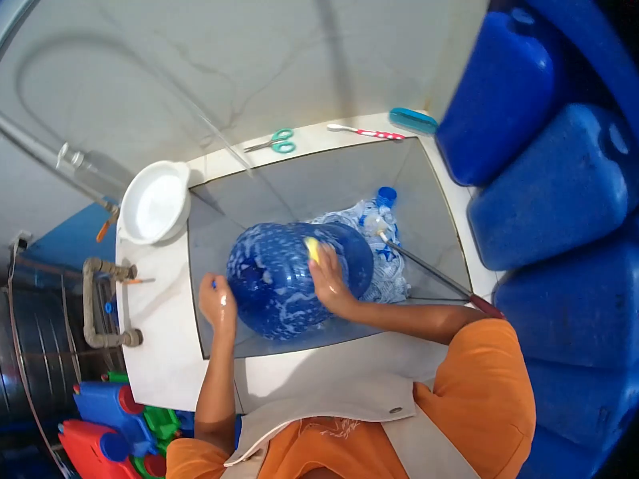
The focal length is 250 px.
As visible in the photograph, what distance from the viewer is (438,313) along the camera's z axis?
0.330m

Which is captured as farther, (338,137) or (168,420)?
(168,420)

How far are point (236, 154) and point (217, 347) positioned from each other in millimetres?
438

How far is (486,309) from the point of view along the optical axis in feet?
1.251

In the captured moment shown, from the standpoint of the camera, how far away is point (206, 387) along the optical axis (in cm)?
32.7

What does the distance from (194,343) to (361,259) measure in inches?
17.99

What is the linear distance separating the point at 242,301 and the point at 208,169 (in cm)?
33.0

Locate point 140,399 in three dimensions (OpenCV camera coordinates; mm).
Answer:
(-446, 415, 403)

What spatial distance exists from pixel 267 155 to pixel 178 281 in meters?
0.355

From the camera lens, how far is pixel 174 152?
491 millimetres

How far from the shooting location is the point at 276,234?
0.470 meters

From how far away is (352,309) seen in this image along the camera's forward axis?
38.1 cm

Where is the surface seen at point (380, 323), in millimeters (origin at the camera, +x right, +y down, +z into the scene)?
(97, 129, 360)

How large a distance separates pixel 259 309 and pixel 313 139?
40.0 cm

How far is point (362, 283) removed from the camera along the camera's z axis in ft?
2.118

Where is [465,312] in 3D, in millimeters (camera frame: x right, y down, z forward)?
(229, 112, 321)

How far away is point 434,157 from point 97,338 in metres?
0.857

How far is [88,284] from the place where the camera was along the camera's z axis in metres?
0.326

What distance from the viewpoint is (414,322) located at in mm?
338
